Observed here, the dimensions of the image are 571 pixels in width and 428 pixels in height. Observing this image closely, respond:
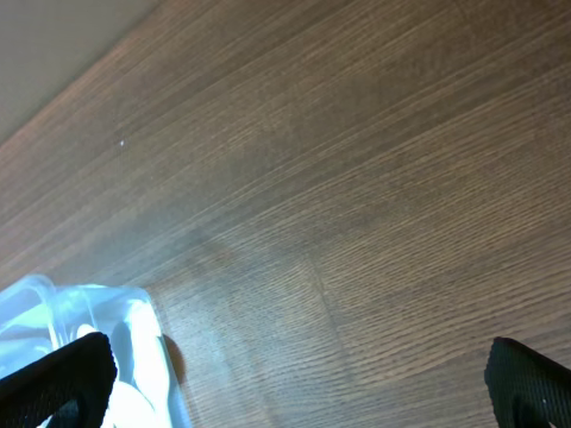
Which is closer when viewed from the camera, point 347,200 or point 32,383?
point 32,383

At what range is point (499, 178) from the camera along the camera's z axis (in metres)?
0.24

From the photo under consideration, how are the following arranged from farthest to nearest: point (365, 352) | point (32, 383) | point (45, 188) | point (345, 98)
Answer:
point (45, 188) > point (345, 98) > point (365, 352) > point (32, 383)

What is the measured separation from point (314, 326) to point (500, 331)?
119 millimetres

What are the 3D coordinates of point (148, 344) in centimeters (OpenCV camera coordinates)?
(-11.6, 11.1, 33.2)

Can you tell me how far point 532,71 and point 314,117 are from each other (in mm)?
147

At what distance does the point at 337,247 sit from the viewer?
27.5 centimetres

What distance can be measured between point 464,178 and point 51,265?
0.40 meters

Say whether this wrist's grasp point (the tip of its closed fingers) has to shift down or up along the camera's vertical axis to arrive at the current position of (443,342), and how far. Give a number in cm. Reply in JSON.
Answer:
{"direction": "down", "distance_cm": 4.7}

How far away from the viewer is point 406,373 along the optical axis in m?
0.24

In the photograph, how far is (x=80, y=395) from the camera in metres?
0.08

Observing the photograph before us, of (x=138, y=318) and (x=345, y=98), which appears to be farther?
(x=138, y=318)

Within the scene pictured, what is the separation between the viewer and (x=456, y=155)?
0.25m

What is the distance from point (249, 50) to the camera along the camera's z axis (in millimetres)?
329

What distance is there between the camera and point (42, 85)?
0.42 metres

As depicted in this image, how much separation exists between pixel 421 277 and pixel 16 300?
0.923ft

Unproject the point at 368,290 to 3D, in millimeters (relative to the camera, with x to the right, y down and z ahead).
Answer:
(57, 53, 262)

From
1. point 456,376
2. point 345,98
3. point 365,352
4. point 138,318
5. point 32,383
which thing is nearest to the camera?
point 32,383

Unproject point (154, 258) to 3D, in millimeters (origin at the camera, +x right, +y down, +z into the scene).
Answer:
(-116, 40, 346)

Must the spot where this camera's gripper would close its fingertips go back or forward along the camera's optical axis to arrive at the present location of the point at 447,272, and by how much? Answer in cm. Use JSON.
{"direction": "forward", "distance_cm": 14.7}

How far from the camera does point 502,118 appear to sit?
0.784 feet

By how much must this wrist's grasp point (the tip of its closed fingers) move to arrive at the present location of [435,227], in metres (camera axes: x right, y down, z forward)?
(0.095, -0.025, 0.154)

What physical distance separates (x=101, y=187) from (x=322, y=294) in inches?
9.84

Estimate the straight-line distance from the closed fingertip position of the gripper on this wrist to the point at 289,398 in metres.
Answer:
0.21

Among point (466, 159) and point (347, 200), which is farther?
point (347, 200)

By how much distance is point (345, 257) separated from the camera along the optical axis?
0.27m

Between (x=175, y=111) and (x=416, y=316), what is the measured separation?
0.27m
